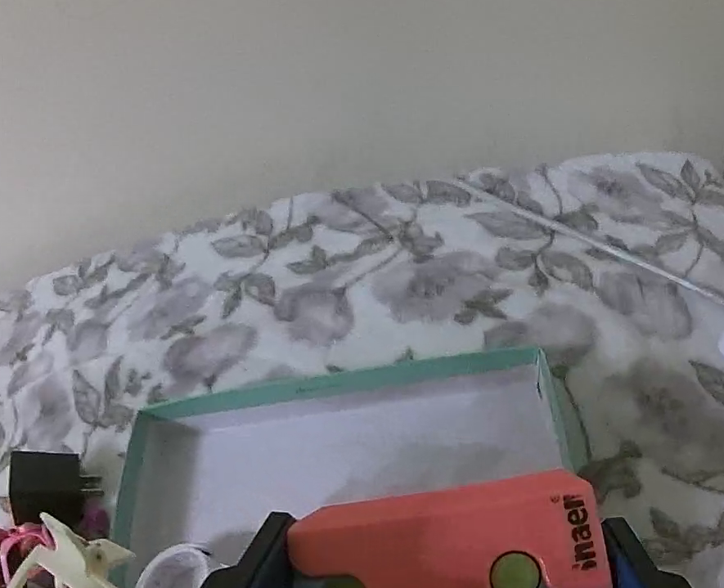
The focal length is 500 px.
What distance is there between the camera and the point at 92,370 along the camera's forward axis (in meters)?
0.349

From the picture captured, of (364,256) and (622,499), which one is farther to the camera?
(364,256)

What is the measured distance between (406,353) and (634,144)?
0.937ft

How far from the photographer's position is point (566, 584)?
0.083m

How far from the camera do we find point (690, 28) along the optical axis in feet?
1.018

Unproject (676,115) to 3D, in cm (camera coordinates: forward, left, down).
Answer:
(36.4, -26.5, -17.2)

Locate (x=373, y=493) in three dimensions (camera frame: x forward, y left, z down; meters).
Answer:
(0.233, -0.004, 0.097)

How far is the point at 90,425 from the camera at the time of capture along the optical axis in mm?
322

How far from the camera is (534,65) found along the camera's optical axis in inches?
14.17

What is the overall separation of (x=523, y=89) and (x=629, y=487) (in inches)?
12.23

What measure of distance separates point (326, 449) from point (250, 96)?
29.5 cm

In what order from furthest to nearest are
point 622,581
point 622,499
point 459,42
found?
point 459,42 > point 622,499 > point 622,581

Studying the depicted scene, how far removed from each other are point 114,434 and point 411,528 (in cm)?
28.4

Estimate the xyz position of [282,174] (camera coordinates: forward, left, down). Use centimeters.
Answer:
(43.8, 7.2, -10.7)

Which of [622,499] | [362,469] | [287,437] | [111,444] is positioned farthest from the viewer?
[111,444]

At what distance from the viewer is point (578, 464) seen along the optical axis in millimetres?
217

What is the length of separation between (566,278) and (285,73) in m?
0.271

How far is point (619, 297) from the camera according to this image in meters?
0.280

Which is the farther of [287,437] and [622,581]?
[287,437]

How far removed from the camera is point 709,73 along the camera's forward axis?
331mm

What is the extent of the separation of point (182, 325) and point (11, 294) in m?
0.323

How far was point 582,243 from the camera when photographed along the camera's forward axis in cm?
32.0

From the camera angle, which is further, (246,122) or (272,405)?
(246,122)
